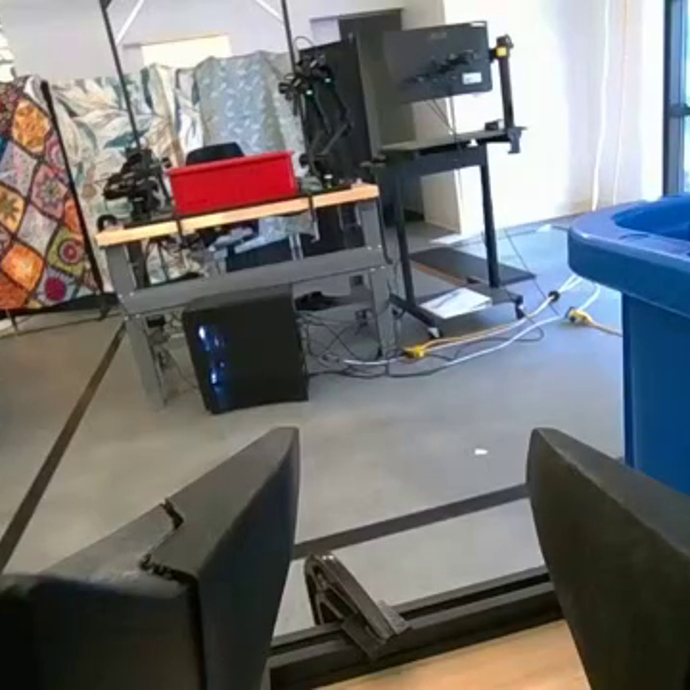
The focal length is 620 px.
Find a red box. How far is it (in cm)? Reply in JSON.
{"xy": [250, 181], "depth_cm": 270.4}
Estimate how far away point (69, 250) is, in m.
4.87
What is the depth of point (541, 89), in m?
4.91
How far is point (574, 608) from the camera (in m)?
0.09
